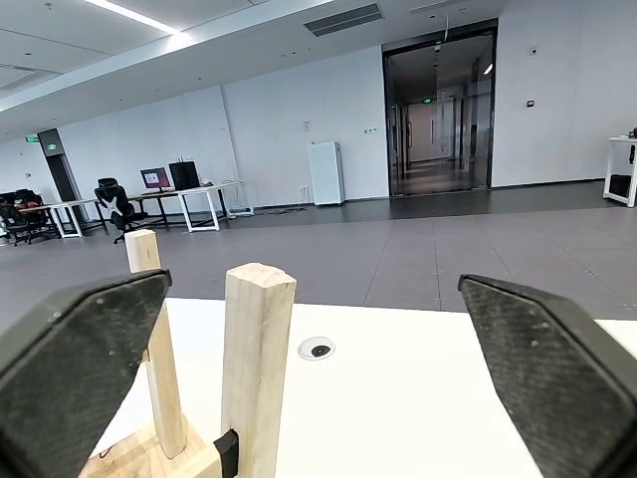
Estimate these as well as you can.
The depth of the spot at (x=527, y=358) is 69 mm.
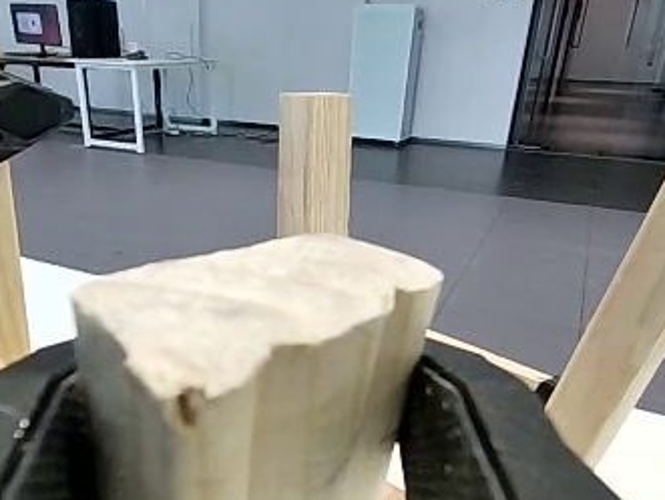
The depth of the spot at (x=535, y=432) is 72 mm.
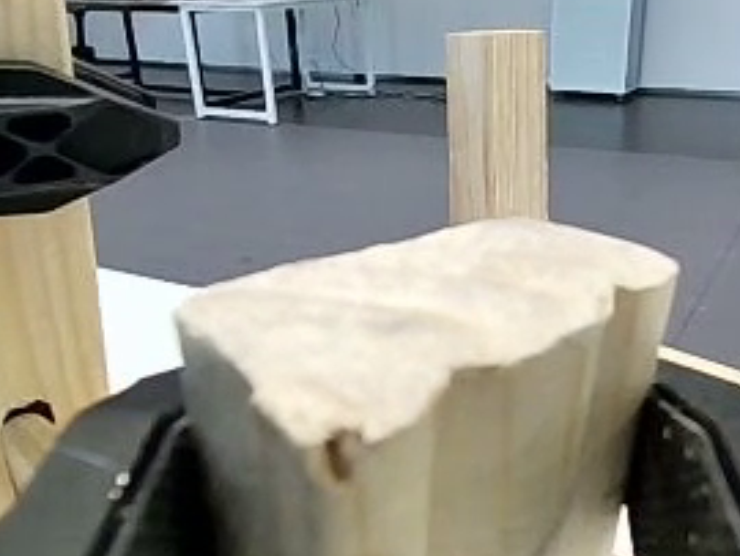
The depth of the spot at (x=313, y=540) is 69 mm.
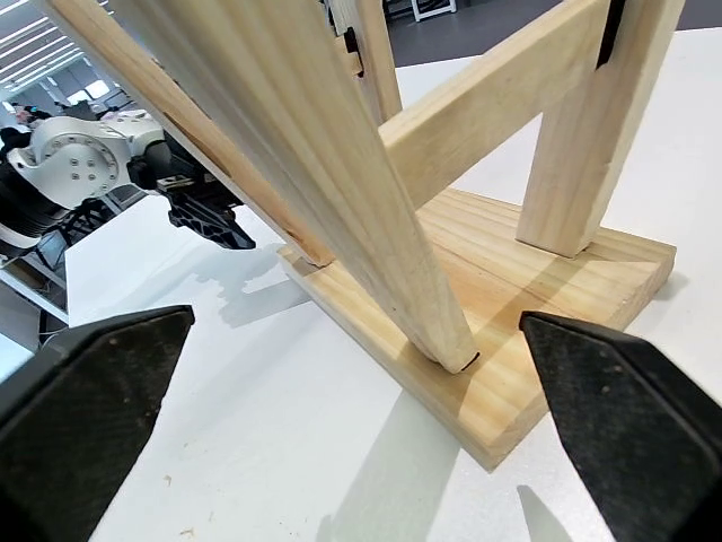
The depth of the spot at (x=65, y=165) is 290 mm.
